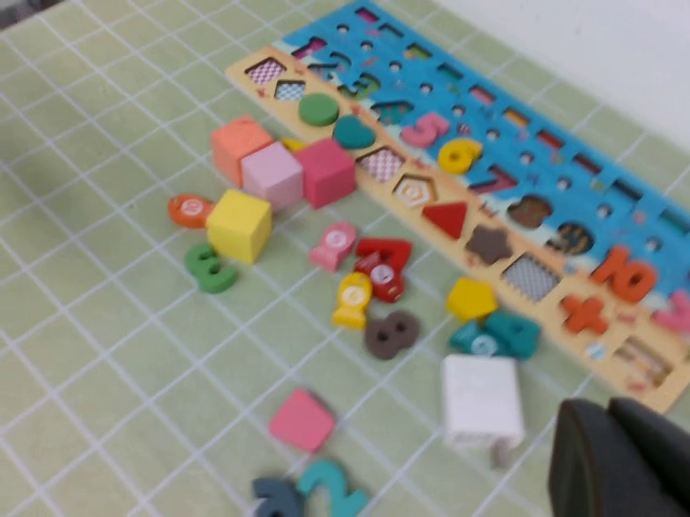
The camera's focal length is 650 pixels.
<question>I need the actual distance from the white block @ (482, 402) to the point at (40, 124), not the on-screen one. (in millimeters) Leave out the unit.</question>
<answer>414</answer>
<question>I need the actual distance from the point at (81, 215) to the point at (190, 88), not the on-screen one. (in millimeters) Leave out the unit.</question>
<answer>156</answer>
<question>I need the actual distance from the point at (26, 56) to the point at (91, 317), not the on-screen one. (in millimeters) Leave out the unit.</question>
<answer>280</answer>
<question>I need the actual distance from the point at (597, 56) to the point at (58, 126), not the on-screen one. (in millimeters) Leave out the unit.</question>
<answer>471</answer>
